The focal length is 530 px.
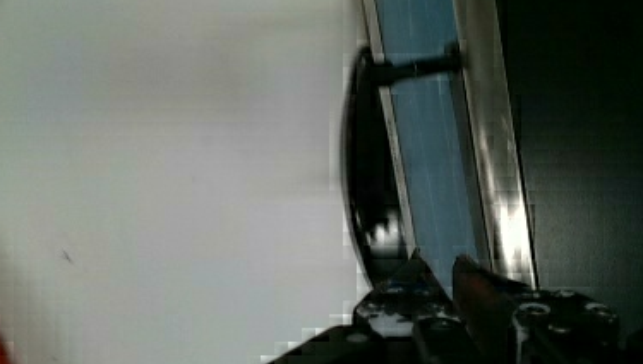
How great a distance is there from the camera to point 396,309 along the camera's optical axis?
0.12 meters

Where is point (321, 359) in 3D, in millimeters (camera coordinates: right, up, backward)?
(0, -33, -99)

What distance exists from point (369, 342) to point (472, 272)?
59mm

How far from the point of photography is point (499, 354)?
0.12 m

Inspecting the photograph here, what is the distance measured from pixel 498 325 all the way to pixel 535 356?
0.062ft

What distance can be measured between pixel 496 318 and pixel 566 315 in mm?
16

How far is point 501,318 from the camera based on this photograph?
12.4 centimetres

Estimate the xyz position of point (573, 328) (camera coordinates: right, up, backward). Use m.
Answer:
(0.053, -0.031, -0.110)

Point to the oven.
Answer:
[487, 157]

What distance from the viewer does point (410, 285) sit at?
13.8 centimetres

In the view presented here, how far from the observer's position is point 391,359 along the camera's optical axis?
4.23 inches

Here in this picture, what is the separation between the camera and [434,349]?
0.321 ft

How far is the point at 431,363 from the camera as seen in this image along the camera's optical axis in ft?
0.29

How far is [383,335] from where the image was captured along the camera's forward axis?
11.0 centimetres
